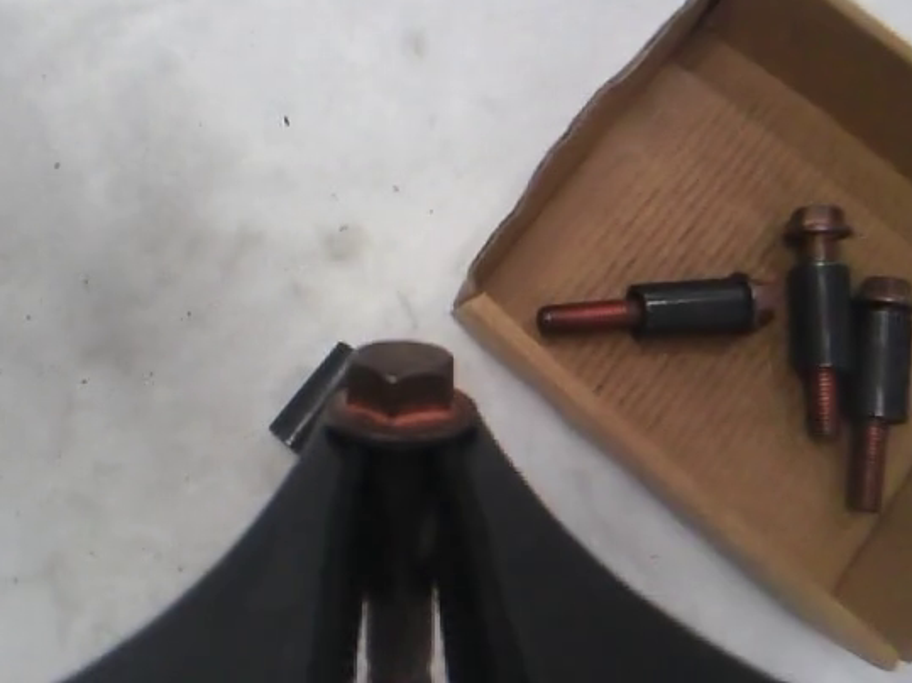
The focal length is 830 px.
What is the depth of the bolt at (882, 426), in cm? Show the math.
Physical size ~ 7.4 cm
Endpoints: (879, 508), (889, 277)
Apparent size = sqrt((889 - 879)**2 + (508 - 277)**2) = 231 px
Distance from the camera = focal length * physical size / apparent size = 830 * 7.4 / 231 = 26.6 cm
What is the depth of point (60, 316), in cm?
25.9
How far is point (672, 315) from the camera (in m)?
0.262
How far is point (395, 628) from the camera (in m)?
0.107
